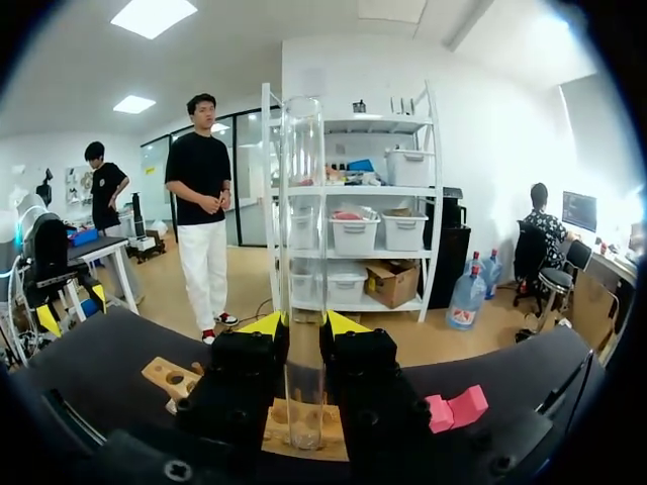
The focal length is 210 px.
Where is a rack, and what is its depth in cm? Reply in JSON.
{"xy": [417, 126], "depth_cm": 123.7}
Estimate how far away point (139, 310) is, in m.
1.54
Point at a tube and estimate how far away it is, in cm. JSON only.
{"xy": [301, 196], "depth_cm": 9.3}
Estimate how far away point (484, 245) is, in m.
1.58
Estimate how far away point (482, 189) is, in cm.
147.0
